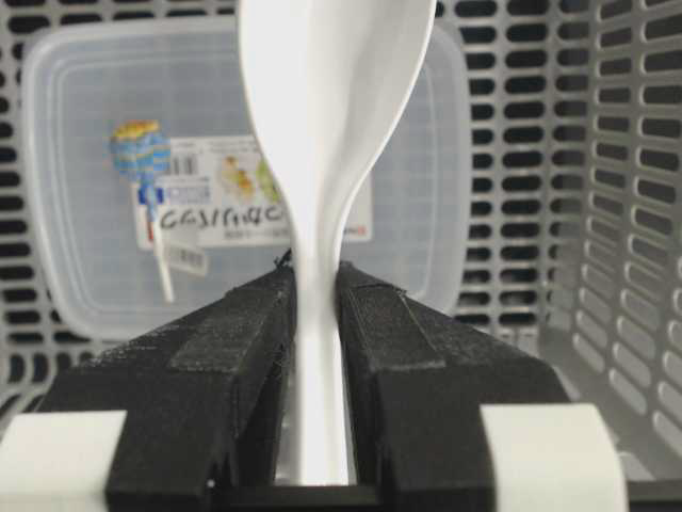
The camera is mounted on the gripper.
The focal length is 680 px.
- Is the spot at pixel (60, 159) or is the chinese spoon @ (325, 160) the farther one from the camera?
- Probably the spot at pixel (60, 159).
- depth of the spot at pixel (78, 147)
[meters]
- Approximately 0.320 m.
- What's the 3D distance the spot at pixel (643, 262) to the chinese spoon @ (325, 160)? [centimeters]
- About 24.4 cm.
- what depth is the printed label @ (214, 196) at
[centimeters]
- Estimated at 32.8 cm.
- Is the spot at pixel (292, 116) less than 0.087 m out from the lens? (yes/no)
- no
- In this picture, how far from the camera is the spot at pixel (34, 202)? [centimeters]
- Maybe 31.8 cm.
